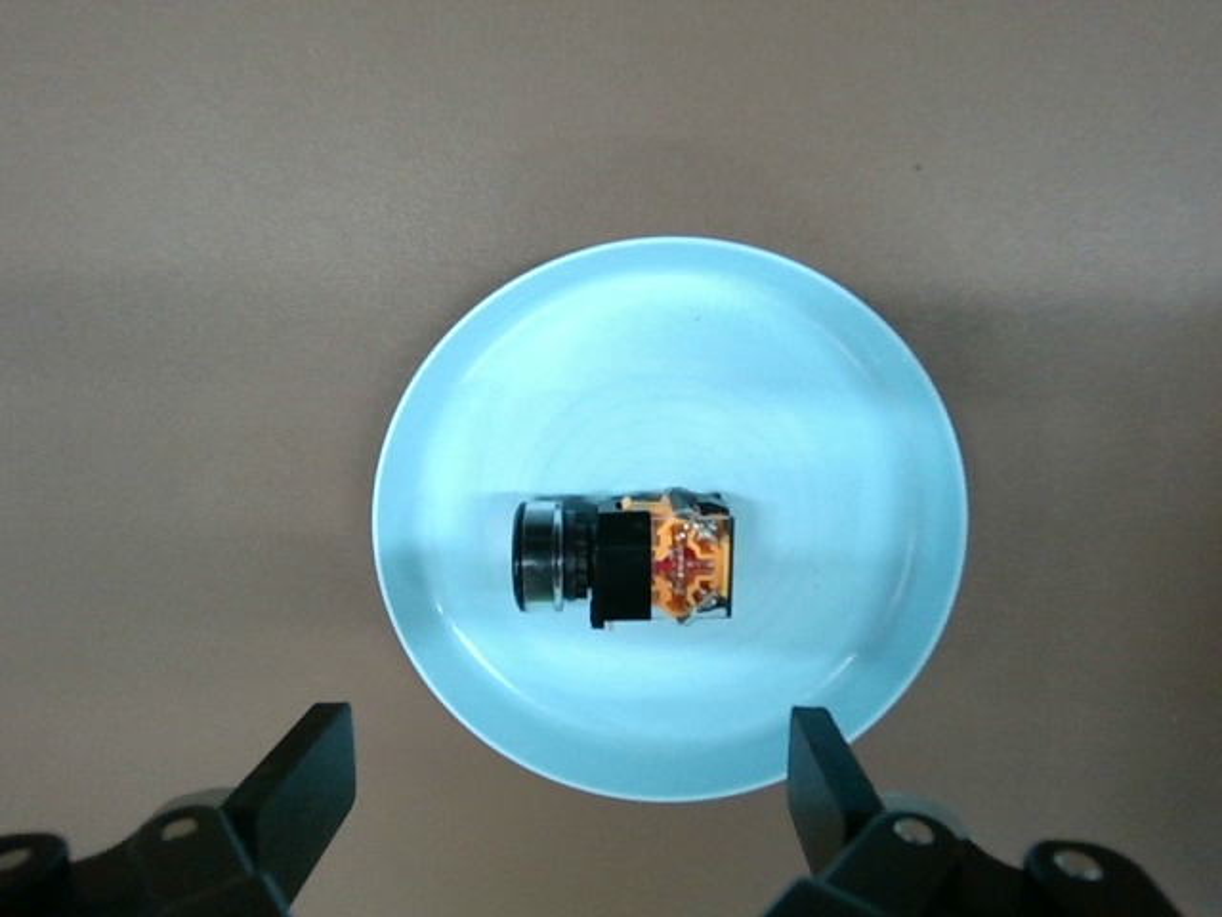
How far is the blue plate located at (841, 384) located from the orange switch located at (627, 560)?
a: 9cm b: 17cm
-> a
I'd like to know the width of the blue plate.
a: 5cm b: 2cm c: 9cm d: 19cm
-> d
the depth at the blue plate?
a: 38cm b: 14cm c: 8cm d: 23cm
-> d
